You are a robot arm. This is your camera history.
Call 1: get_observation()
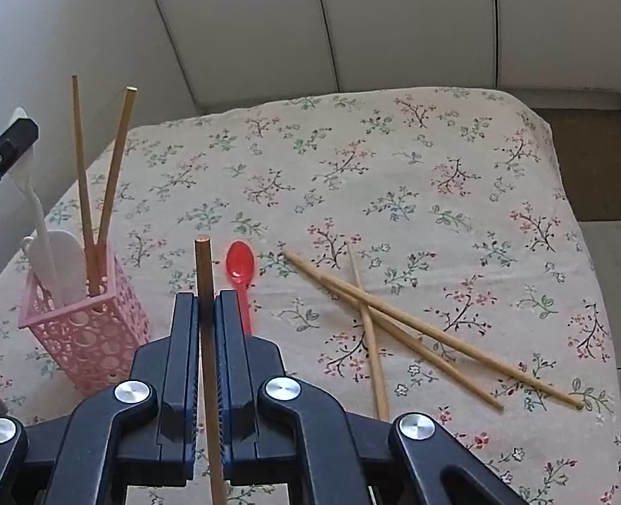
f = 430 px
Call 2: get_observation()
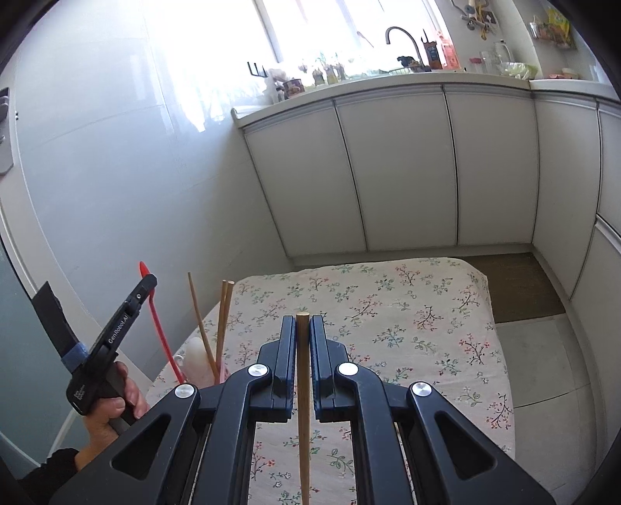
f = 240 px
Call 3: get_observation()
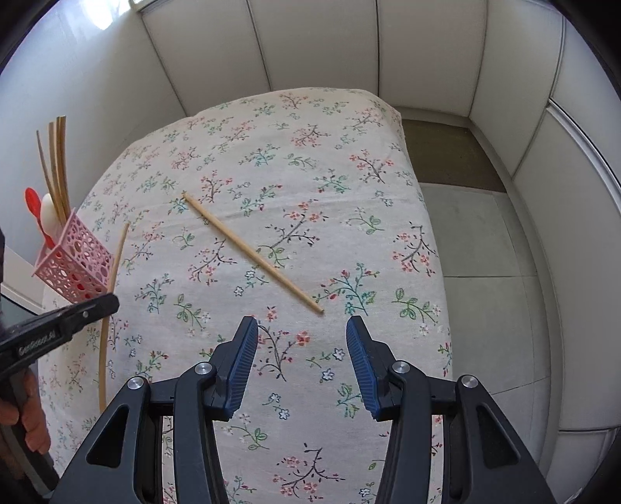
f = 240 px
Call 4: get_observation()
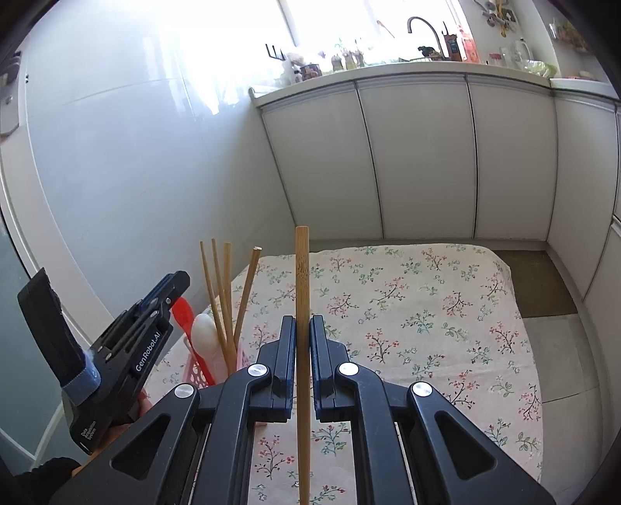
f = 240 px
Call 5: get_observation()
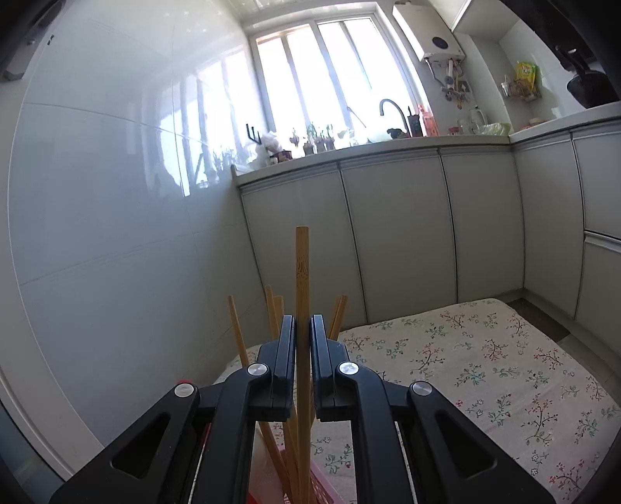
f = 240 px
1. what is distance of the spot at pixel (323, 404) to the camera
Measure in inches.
2.5
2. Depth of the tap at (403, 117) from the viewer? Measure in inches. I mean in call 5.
41.6
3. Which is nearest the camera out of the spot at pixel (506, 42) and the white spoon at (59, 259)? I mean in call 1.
white spoon at (59, 259)
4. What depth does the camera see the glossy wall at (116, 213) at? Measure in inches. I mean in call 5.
13.5
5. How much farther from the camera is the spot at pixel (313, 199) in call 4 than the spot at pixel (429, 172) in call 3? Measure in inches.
13.3
